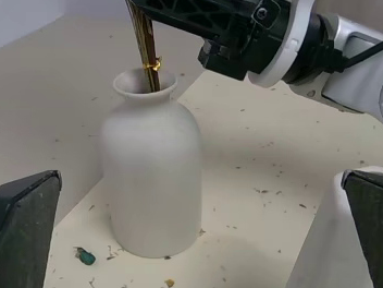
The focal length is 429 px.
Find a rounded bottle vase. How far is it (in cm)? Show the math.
Position in the image: (150, 176)
Edges: (102, 162), (201, 162)
Size in pixels = 201 - 102 = 99 px
Real size ≈ 7.4 cm
Depth = focal length × real size / size in pixels = 429 × 7.4 / 99 = 32.1 cm
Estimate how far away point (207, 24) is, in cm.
26.1
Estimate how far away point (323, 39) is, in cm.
27.5
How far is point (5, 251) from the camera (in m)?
0.07
